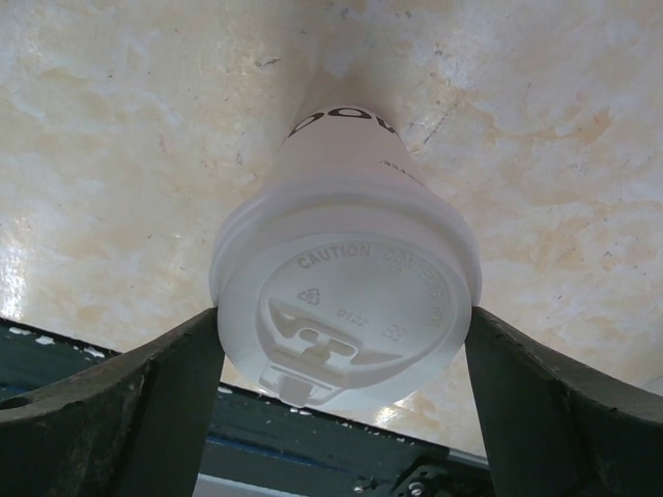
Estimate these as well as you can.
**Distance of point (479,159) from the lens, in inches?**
I'd estimate 9.3 inches.

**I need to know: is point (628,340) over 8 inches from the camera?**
yes

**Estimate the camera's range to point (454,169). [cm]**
About 23.9 centimeters.

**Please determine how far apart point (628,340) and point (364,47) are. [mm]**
Close to 279 millimeters.

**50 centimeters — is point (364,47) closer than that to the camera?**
yes

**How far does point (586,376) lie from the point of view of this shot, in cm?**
Its depth is about 8.6 centimeters.

